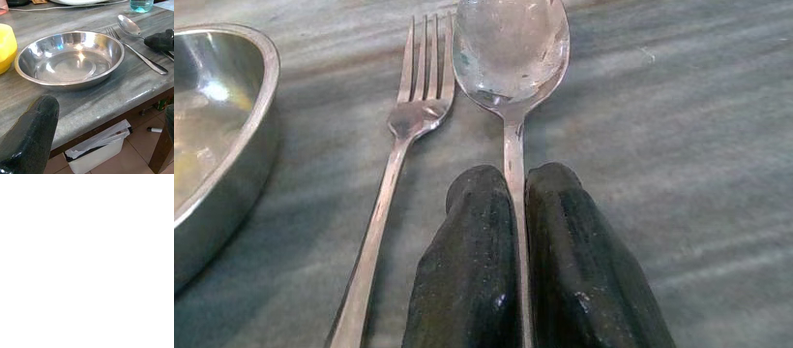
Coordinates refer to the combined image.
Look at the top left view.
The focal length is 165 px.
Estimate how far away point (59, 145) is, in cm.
17.7
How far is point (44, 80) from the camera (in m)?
0.239
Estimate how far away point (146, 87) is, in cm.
22.6
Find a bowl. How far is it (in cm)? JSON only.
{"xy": [68, 57], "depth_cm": 27.6}
